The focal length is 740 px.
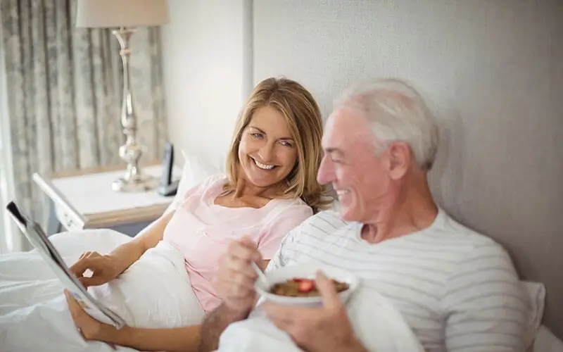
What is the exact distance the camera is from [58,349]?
4.36ft

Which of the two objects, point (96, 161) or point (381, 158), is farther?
point (96, 161)

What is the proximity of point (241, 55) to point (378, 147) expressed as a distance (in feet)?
3.10

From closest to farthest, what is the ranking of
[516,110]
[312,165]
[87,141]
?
[516,110] < [312,165] < [87,141]

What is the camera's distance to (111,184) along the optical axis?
7.93 feet

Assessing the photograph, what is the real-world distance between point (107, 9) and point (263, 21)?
2.07 ft

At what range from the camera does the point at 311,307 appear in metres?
1.03

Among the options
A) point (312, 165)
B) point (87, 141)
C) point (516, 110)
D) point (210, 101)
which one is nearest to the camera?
point (516, 110)

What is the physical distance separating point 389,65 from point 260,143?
12.9 inches

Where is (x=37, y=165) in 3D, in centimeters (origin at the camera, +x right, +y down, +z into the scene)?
(-88, -4, 267)

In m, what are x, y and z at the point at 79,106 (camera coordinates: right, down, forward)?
(-0.73, -0.25, 2.67)

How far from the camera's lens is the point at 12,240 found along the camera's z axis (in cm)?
262

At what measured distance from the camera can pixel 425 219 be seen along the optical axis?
1088 millimetres

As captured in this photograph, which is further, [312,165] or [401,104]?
[312,165]

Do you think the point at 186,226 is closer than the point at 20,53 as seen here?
Yes

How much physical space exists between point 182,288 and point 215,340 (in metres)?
0.22

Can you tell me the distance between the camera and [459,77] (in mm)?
1128

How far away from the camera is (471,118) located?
1110 millimetres

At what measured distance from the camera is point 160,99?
282cm

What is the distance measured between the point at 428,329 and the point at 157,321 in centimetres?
59

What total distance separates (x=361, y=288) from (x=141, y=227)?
48.8 inches

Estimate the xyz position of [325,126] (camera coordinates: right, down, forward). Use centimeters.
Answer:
(7, -8, 115)

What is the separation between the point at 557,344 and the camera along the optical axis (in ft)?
3.35
